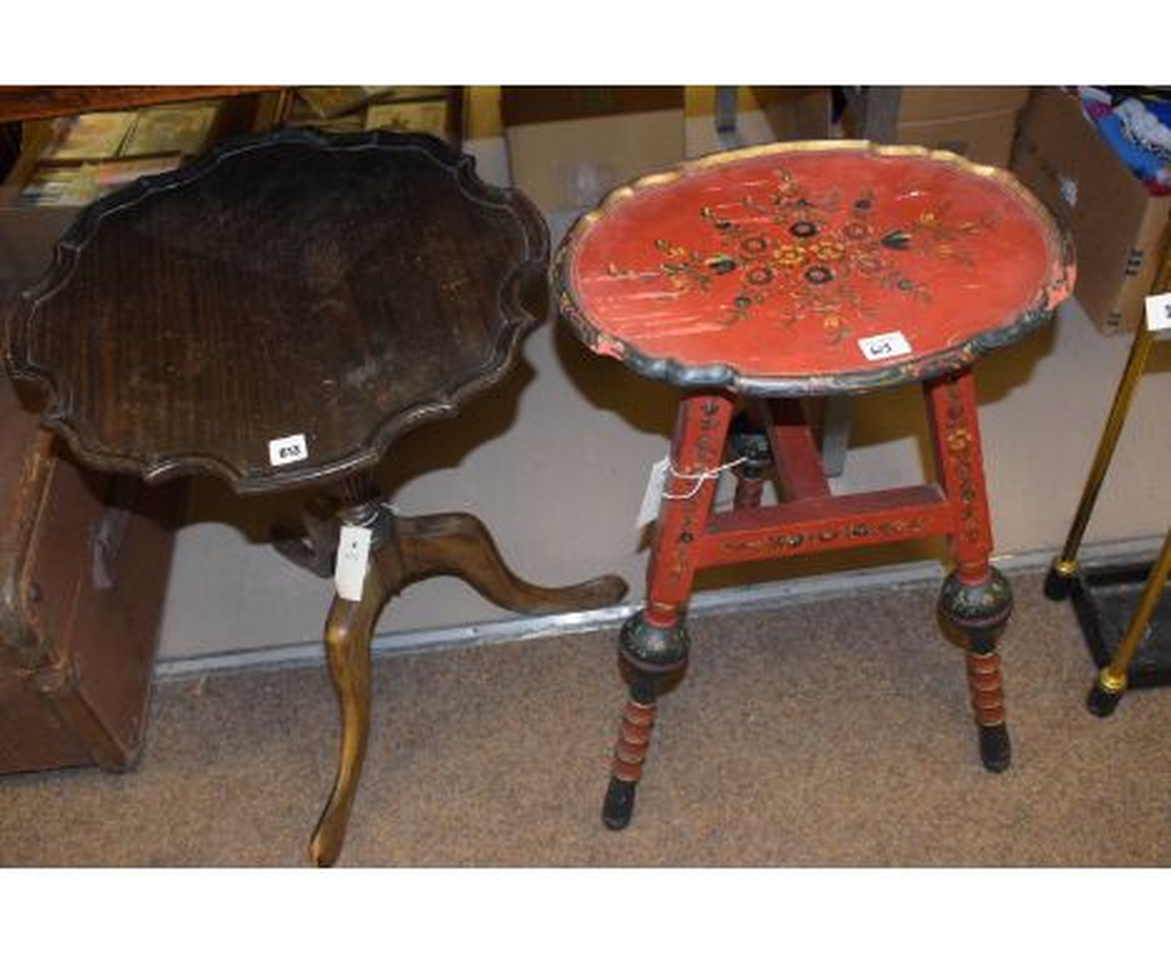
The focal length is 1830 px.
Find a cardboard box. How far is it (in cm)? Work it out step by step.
Pixel: (589, 138)
Opposite edges: (509, 151), (684, 126)
Size in the image = sqrt((684 - 509)**2 + (151 - 126)**2) = 177 px
Actual size ~ 26.4 cm
Distance from the camera = focal length * actual size / size in the image = 1830 * 26.4 / 177 = 272.9 cm
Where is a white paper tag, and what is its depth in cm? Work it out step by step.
Pixel: (351, 561)
Opposite edges: (346, 599), (356, 526)
Size in the image = sqrt((356 - 346)**2 + (599 - 526)**2) = 74 px
Actual size ~ 7.5 cm
Distance from the camera = focal length * actual size / size in the image = 1830 * 7.5 / 74 = 185.5 cm
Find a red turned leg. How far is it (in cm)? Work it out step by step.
Pixel: (664, 589)
Opposite edges: (614, 829), (709, 394)
Size in the image = sqrt((709 - 614)**2 + (829 - 394)**2) = 445 px
Actual size ~ 43.6 cm
Distance from the camera = focal length * actual size / size in the image = 1830 * 43.6 / 445 = 179.3 cm
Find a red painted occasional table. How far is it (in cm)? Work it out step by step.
Pixel: (791, 334)
Opposite edges: (621, 824), (856, 143)
Size in the image = sqrt((856 - 621)**2 + (824 - 143)**2) = 720 px
Actual size ~ 67.9 cm
Distance from the camera = focal length * actual size / size in the image = 1830 * 67.9 / 720 = 172.6 cm
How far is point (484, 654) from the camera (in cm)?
219.9
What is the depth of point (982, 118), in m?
2.634
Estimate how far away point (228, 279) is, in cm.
182.3
